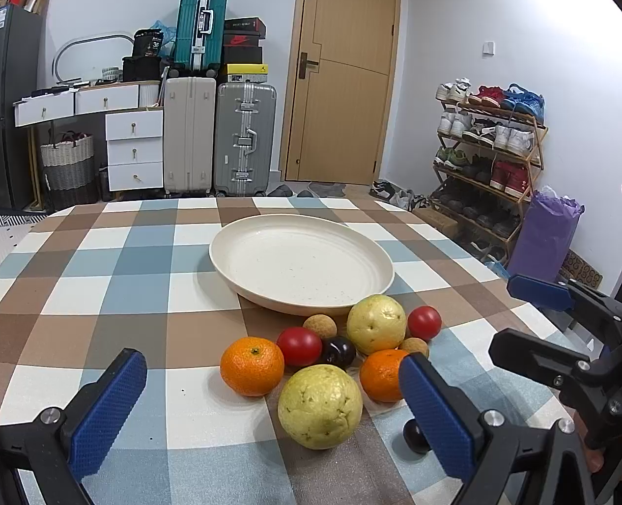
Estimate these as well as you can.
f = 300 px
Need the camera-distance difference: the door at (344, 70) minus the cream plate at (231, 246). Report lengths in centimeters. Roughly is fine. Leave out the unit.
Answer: 177
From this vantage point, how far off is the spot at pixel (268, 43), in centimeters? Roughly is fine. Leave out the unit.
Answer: 181
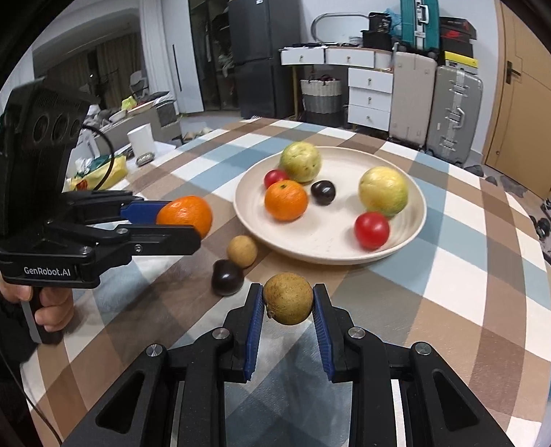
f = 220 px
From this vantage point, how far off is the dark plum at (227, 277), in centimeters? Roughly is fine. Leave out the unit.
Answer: 15
